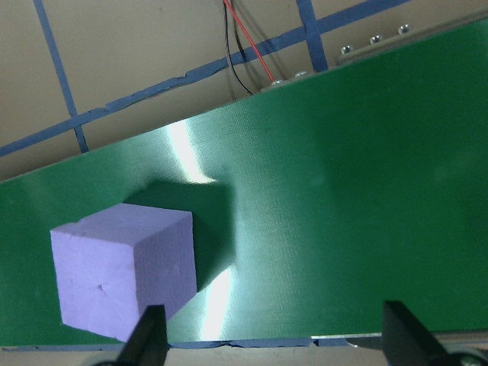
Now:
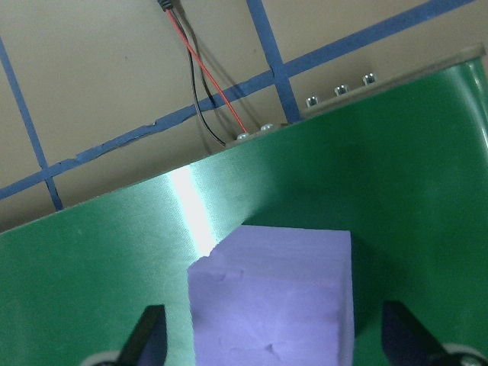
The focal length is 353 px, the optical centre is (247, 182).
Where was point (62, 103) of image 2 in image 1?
[94, 52]
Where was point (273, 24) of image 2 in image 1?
out of view
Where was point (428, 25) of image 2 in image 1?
out of view
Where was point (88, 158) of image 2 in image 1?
[117, 107]
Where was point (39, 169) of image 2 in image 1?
[68, 117]
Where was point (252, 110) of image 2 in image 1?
[281, 65]
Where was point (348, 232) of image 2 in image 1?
moved
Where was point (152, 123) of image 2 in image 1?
[183, 75]
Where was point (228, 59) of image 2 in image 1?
[262, 13]
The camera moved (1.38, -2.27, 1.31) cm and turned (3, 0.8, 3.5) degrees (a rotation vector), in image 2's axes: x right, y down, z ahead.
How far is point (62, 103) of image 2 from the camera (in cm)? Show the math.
Same point in image 1: (94, 52)
Lens distortion: small
Without the rotation = (94, 52) rotated by (-3, -0.8, -3.5) degrees = (84, 81)
Parallax in x = 84 − 62 = 22 px
Pixels from centre = 84 − 247 = -163 px
Depth = (focal length × move right − pixels from centre × move ahead) / parallax = (353 × 1.38 − (-163) × 1.31) / 22 = (487.14 − (-213.53)) / 22 = 700.67 / 22 = 31.8 cm
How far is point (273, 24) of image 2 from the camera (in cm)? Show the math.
Same point in image 1: out of view, so can't triangulate
Estimated depth ≈ 23.8 cm
